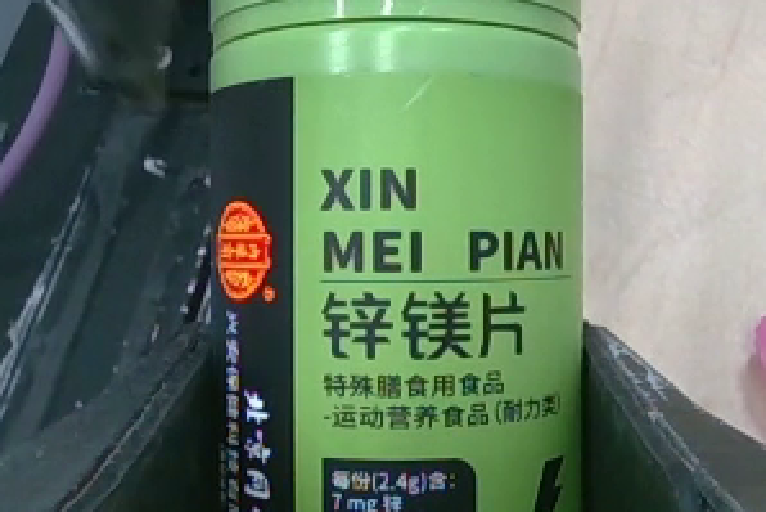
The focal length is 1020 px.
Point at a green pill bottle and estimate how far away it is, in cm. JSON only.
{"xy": [399, 250], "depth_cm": 11.1}
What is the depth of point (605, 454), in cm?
12.1
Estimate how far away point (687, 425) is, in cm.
10.4
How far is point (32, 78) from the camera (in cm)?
43.9
